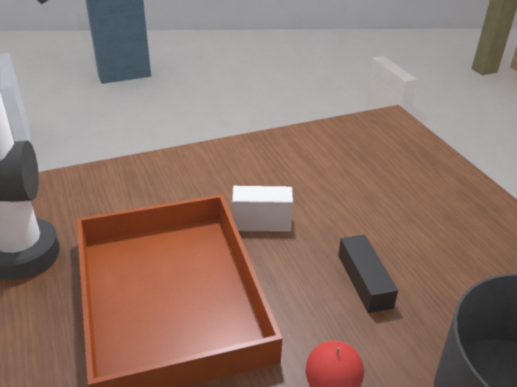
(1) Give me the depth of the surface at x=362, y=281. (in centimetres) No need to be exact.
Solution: Close to 73 cm.
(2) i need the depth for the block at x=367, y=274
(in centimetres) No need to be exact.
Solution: Maybe 73 cm.
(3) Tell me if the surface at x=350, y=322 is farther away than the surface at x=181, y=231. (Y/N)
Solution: N
